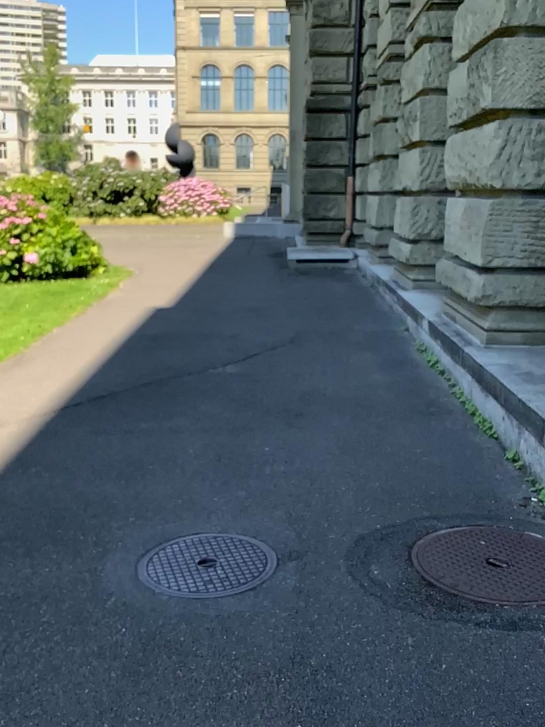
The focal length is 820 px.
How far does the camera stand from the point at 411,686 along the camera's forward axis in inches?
95.8

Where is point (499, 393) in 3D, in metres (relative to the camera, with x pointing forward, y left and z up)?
(4.49, -1.24, -0.16)

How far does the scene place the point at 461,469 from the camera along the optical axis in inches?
163

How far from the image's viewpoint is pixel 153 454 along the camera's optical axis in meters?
4.37

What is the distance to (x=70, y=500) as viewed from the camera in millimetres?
3801

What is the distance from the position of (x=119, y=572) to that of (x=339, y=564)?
2.75 feet

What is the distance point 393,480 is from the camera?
13.1 feet

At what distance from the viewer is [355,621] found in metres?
2.77

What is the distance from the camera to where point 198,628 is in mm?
2753

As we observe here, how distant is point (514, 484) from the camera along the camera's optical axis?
3.94 meters

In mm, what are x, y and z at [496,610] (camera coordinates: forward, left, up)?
(2840, -759, -837)

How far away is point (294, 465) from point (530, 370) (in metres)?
1.45

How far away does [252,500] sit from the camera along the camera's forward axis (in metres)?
3.80

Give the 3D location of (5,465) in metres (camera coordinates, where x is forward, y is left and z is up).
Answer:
(4.22, 1.38, -0.52)
